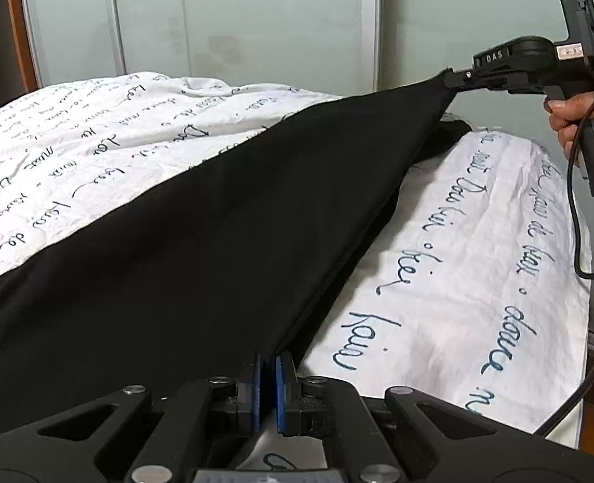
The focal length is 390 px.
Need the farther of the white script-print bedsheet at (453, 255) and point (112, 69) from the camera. point (112, 69)
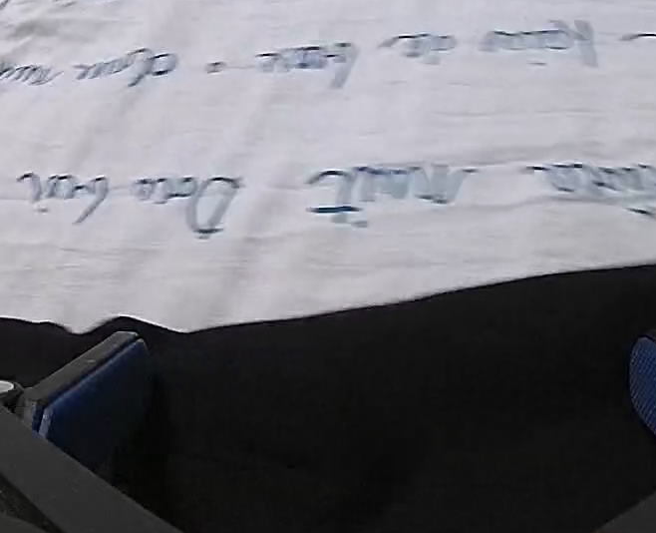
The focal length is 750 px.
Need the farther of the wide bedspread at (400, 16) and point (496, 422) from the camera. the wide bedspread at (400, 16)
